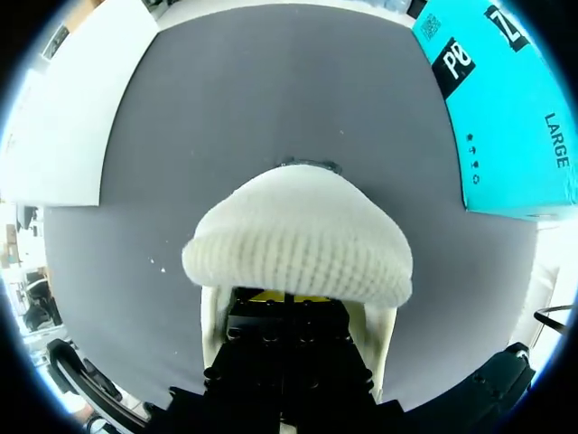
Along the depth axis, the surface at (450, 213) lies beyond the surface at (358, 290) by 3 inches.
In camera coordinates, the surface at (419, 325) has a depth of 5 inches.
The camera is separated from the surface at (298, 78) by 6 inches.
distance from the surface at (195, 105) to the surface at (450, 213) is roughly 10 inches
The camera sees the surface at (345, 79) at a depth of 6 inches.
The estimated depth of the surface at (195, 105) from the camera is 6 inches.
